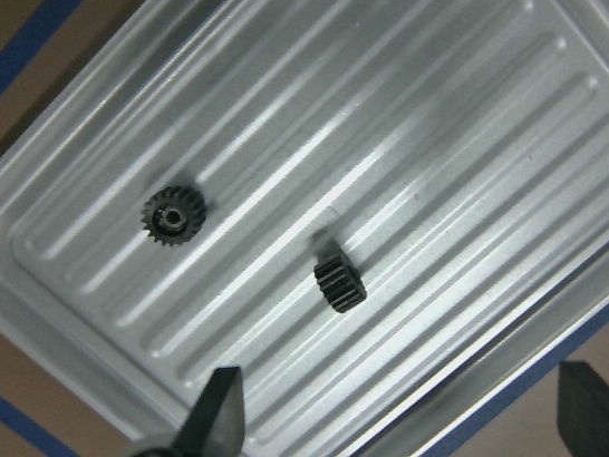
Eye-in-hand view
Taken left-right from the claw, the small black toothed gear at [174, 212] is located 8.2 cm left.
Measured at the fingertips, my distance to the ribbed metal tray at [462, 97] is 10.3 cm.
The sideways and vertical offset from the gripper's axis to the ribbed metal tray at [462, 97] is 2.7 cm right and 8.8 cm up.
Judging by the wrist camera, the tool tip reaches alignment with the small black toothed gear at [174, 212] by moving up.
